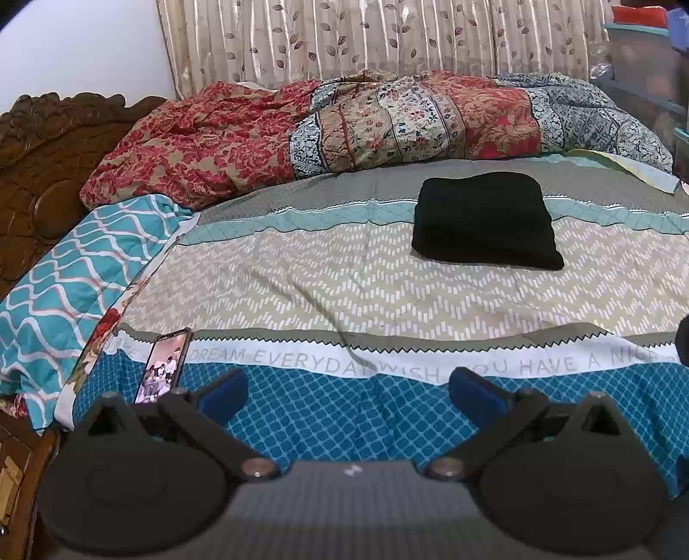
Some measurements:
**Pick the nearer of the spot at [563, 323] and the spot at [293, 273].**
the spot at [563, 323]

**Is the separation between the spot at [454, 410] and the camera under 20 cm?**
no

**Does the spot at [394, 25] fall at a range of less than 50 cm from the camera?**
no

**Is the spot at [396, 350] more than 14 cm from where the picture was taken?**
yes

